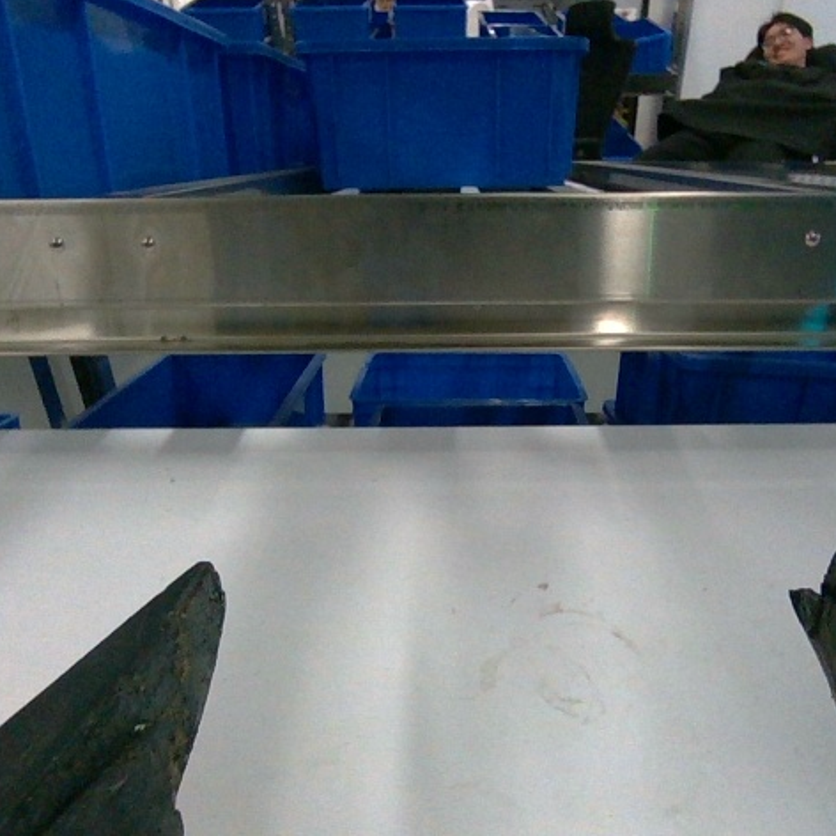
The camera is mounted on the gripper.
In this wrist-cam shot, is the shiny steel beam near x=445, y=270 right of the fingers?
No.
After going 200 mm forward, am I still short of the shiny steel beam near x=445, y=270?
Yes.
